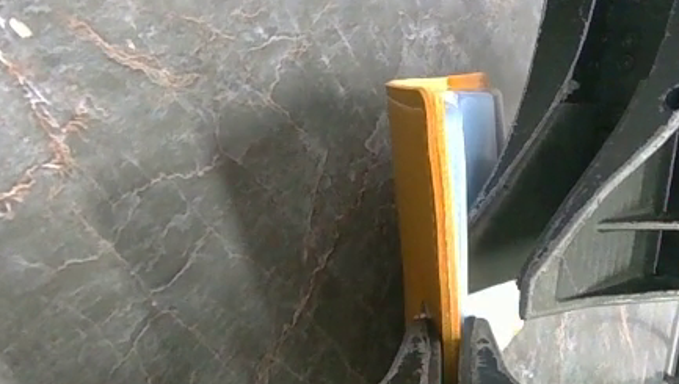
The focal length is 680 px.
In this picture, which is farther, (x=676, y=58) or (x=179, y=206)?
(x=676, y=58)

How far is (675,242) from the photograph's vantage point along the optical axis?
0.688 feet

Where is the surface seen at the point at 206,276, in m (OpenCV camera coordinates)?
(-0.029, 0.019, 0.158)

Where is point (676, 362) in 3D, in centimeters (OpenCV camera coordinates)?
(25.6, 13.0, 47.4)

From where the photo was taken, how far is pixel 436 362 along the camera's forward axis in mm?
113

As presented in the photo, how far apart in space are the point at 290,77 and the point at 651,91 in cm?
10.7

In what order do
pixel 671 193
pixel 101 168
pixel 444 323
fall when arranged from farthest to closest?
pixel 671 193 → pixel 101 168 → pixel 444 323

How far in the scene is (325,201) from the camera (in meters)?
0.197

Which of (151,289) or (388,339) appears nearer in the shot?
(151,289)

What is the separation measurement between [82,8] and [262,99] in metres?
0.049

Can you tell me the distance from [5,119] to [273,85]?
0.074 m

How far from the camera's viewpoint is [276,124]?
189 mm

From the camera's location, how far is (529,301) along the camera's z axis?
0.171m

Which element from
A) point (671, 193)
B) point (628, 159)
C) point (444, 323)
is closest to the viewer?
point (444, 323)

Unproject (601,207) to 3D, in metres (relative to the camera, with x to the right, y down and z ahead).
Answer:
(0.076, 0.004, 0.189)

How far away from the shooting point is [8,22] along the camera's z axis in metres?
0.139

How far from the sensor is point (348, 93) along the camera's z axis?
0.720 feet

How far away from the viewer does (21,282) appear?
0.127 meters

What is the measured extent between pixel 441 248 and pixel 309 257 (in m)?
0.069

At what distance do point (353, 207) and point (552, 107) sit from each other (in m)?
0.072

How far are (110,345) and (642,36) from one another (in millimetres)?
186

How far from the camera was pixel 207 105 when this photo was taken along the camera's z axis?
17.2 cm

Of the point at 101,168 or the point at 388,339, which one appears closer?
the point at 101,168
